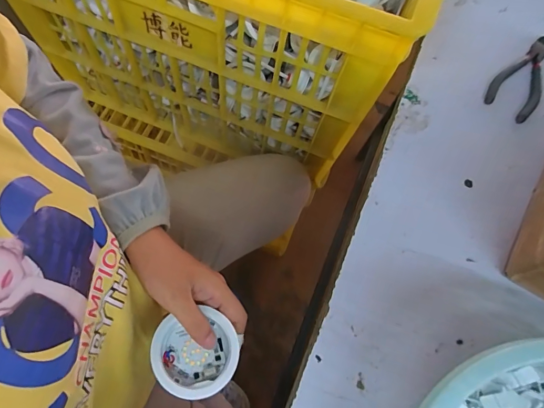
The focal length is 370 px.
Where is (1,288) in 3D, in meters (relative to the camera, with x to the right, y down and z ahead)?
(-0.139, 0.044, 0.177)

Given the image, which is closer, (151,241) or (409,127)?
(151,241)

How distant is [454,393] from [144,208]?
0.26 meters

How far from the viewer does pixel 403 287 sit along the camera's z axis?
1.140ft

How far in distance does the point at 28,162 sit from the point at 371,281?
289 millimetres

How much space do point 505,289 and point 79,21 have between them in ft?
2.18

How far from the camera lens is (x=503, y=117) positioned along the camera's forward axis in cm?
42.3

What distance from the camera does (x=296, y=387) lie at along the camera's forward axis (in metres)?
0.31

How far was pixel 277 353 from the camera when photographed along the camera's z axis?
1.01 metres

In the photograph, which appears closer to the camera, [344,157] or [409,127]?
[409,127]

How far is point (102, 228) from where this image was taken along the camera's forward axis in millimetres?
258

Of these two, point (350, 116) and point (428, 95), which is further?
point (350, 116)

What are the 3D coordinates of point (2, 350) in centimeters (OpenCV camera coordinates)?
(-13.6, 7.4, 17.4)

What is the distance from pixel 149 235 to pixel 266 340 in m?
0.82

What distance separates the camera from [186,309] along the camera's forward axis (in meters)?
0.30

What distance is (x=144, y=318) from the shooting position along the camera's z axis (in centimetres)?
34.0

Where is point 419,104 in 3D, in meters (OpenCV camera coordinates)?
(0.161, -0.110, 0.421)

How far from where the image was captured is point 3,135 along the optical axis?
19.5 cm

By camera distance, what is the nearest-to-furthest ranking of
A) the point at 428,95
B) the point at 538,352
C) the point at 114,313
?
1. the point at 538,352
2. the point at 114,313
3. the point at 428,95

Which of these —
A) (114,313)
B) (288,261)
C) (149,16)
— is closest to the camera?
(114,313)

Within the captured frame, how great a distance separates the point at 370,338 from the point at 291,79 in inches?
14.32

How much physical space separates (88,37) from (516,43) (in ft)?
2.07

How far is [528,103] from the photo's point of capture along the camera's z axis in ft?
1.41
